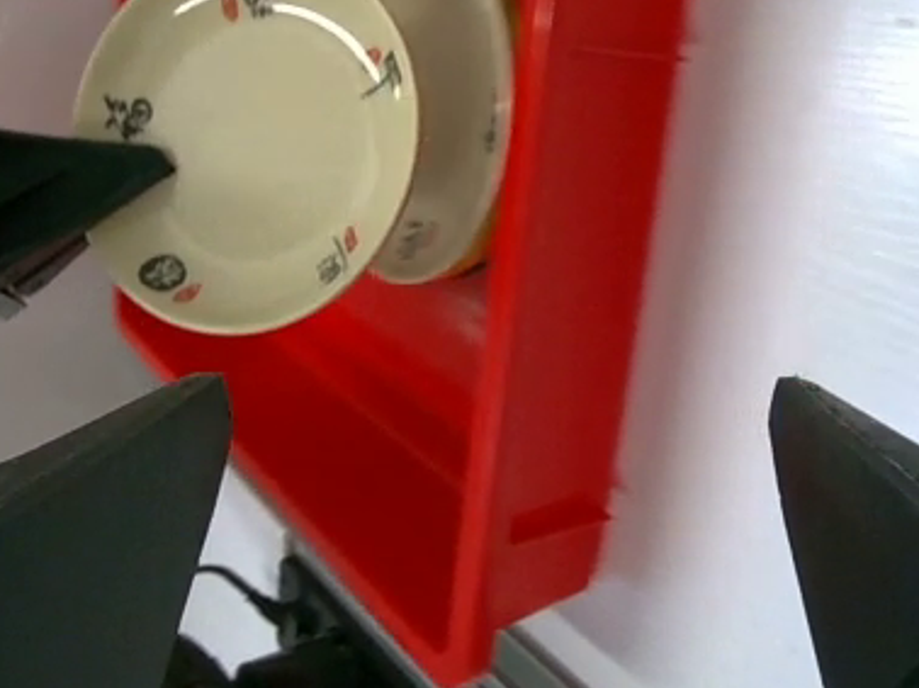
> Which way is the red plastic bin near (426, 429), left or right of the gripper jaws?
left
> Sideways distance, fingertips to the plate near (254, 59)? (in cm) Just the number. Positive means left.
10.8
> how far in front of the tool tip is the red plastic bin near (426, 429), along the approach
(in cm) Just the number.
17.0
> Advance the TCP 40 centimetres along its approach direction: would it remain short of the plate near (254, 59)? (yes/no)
No.
